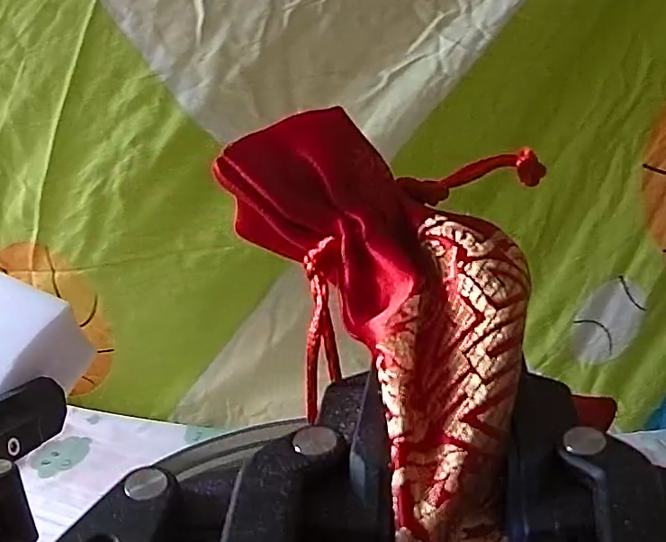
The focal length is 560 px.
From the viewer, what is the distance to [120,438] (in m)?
0.428

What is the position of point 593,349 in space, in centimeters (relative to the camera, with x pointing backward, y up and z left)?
(-39.4, -6.6, -19.9)

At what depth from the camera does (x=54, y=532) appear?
0.299m

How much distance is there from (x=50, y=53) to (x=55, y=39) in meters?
0.011

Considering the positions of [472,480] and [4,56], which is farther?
[4,56]

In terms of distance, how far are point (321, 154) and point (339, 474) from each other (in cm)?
6.7

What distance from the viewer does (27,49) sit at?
369mm

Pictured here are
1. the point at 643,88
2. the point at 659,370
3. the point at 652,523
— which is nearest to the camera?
the point at 652,523

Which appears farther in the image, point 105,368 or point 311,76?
point 105,368

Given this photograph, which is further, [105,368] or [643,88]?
[105,368]

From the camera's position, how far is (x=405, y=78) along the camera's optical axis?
35.0 cm

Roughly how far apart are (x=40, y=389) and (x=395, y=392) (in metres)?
0.123

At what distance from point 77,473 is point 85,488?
24mm

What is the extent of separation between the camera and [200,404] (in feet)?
1.495

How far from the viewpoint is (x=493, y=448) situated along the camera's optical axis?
0.271ft

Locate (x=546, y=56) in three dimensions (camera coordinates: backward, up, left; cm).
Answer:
(-34.3, 14.9, -14.7)

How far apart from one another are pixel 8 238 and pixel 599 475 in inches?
18.05

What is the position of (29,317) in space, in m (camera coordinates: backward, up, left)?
(-0.169, -0.019, 0.105)

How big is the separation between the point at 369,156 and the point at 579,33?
307 millimetres

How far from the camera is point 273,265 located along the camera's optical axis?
40.0 cm

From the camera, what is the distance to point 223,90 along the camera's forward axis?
0.360 m

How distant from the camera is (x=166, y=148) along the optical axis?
37.2 centimetres

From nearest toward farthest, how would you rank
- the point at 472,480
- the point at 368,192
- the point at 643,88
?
the point at 472,480, the point at 368,192, the point at 643,88
